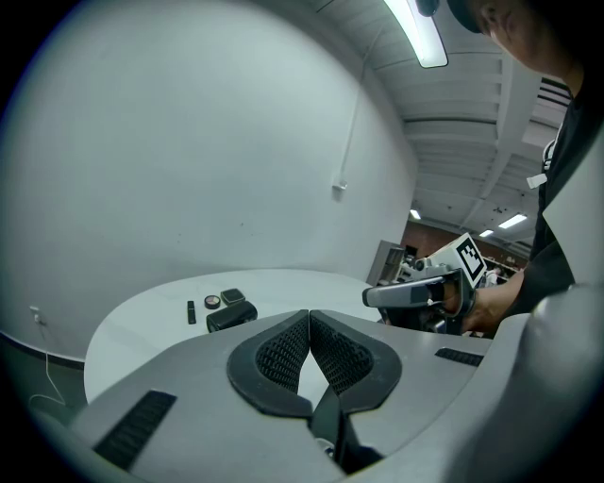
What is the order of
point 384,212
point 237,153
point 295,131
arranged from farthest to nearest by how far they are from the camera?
point 384,212, point 295,131, point 237,153

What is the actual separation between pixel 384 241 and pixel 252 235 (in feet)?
4.960

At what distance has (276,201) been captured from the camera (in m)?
0.662

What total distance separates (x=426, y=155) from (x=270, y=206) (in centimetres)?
275.6

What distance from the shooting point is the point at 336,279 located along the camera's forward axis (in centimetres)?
86.3

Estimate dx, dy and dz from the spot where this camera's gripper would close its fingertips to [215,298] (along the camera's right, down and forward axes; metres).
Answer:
(-0.286, 0.128, 0.280)

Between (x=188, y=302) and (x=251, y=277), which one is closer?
(x=188, y=302)

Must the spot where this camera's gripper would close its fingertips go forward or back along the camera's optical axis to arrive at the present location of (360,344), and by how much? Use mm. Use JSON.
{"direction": "back", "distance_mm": 49}

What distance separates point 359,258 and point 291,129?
120.4 centimetres

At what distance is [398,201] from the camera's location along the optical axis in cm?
164.4

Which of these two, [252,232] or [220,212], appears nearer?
[220,212]

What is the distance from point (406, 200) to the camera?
1850 mm

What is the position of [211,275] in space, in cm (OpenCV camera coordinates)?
(-38.3, 14.5, 52.6)

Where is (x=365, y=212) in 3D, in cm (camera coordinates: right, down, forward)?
(54.2, -25.1, 118.3)

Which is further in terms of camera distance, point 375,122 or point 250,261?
point 375,122

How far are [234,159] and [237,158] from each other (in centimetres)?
1.2

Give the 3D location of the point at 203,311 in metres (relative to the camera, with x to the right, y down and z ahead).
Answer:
(-0.293, 0.206, 0.340)

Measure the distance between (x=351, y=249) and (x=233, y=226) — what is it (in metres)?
0.968

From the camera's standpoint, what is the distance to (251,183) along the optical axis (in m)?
0.565

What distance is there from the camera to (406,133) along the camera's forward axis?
50.90 inches

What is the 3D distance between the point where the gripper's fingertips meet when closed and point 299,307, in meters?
0.448

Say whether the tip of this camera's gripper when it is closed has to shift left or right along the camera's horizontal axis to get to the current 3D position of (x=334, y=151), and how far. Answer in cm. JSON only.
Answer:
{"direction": "right", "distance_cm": 17.9}

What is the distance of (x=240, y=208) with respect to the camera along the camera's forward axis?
568 millimetres

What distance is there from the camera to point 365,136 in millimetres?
901

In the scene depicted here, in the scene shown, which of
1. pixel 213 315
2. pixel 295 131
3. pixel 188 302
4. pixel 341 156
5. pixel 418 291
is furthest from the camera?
pixel 341 156

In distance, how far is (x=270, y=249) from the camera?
722 mm

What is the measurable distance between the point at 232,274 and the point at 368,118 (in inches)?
56.23
